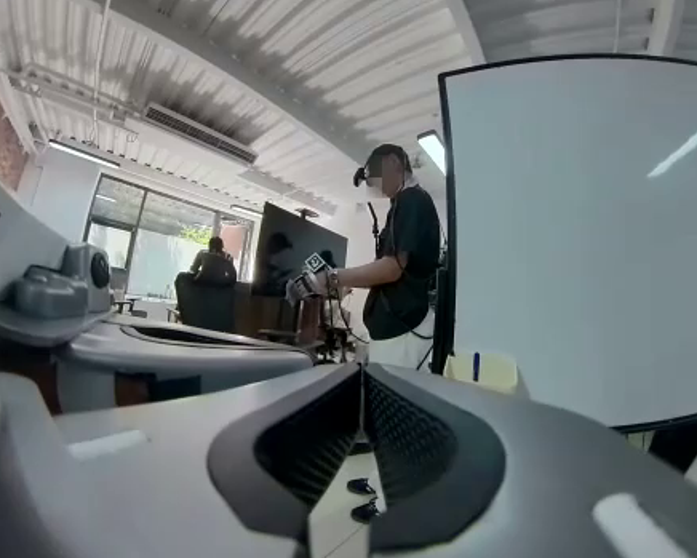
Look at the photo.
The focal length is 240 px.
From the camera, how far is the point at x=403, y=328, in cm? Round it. ~89 centimeters.
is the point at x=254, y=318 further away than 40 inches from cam Yes.
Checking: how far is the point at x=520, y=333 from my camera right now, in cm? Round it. ~40 centimeters.
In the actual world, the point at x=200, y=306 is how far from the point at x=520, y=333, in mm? ~1307 millimeters.
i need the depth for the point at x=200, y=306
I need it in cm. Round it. ~114 centimeters.
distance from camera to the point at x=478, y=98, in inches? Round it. ~18 inches.
